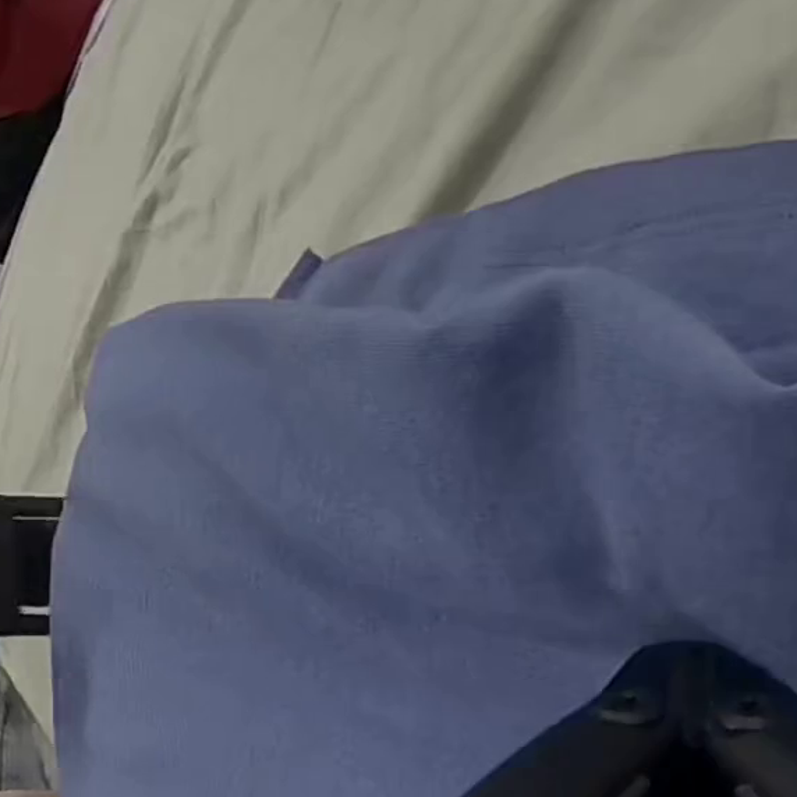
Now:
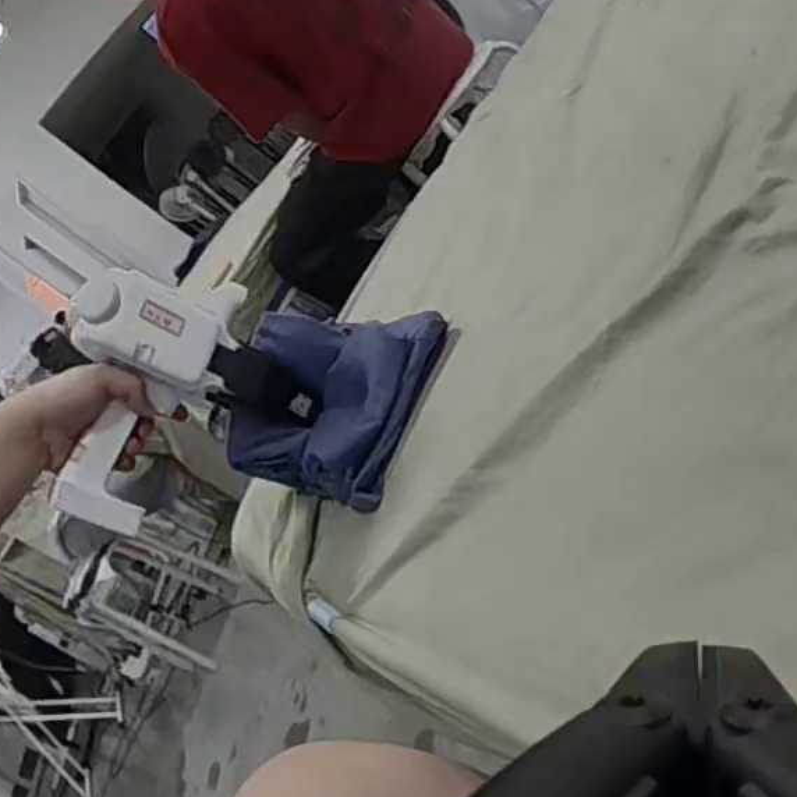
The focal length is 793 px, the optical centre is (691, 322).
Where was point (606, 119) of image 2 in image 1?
[131, 69]
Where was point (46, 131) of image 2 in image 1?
out of view
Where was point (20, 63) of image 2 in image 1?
out of view
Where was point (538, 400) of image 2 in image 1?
[53, 412]
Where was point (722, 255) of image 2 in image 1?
[140, 245]
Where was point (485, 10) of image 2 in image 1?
out of view
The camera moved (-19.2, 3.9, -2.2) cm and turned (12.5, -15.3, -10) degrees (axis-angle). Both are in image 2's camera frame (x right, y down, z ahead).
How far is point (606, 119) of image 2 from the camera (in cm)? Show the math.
In image 1: (131, 69)
Lens distortion: too large to triangulate
Depth by eye ≈ 67.9 cm
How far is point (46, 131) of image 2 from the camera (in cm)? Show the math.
In image 1: out of view, so can't triangulate
Depth by eye ≈ 498.3 cm
